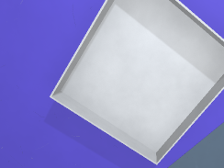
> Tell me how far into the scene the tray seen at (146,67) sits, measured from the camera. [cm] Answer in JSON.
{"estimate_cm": 36.7}
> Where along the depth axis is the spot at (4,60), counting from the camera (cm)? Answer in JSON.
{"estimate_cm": 41.1}
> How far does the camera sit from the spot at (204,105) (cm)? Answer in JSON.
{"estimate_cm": 33.6}
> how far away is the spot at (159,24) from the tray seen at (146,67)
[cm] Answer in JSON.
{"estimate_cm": 6.9}
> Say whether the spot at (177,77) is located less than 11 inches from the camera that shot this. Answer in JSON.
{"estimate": false}
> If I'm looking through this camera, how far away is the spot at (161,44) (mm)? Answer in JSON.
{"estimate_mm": 354}
